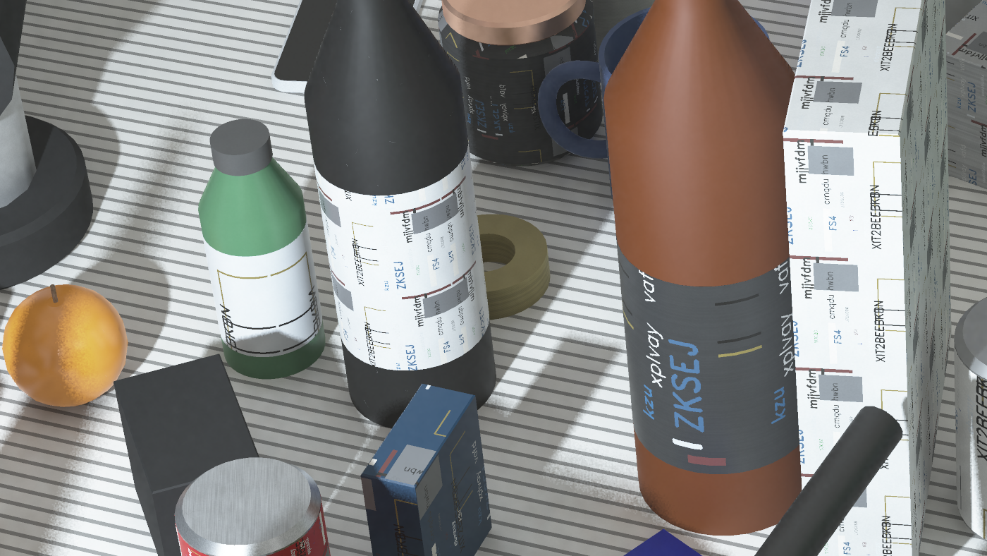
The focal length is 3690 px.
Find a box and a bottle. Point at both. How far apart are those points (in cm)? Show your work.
Box: pixel (429, 480), depth: about 171.3 cm
Bottle: pixel (259, 257), depth: about 185.3 cm
Difference in the image plane: about 13.6 cm
Depth difference = 185.3 - 171.3 = 14.0 cm
Straight-line distance = sqrt(difference in the image plane^2 + depth difference^2) = sqrt(13.6^2 + 14.0^2) = 19.5 cm
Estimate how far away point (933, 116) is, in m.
1.722
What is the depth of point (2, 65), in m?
1.896
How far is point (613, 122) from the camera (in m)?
1.657
